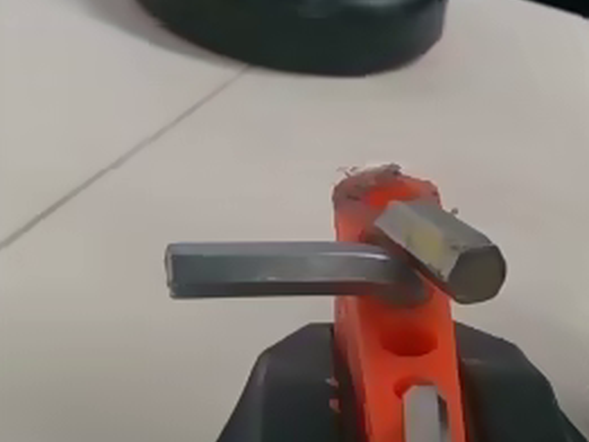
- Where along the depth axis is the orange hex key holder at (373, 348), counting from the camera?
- 72 millimetres
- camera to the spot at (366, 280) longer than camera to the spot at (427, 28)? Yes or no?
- no
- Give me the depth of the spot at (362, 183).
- 85 millimetres
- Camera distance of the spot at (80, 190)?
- 341 millimetres
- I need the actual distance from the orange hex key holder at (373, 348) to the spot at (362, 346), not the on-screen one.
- 1 millimetre
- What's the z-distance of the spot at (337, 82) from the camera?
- 472 millimetres
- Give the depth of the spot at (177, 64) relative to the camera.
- 454 millimetres
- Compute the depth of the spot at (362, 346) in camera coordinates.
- 73 millimetres
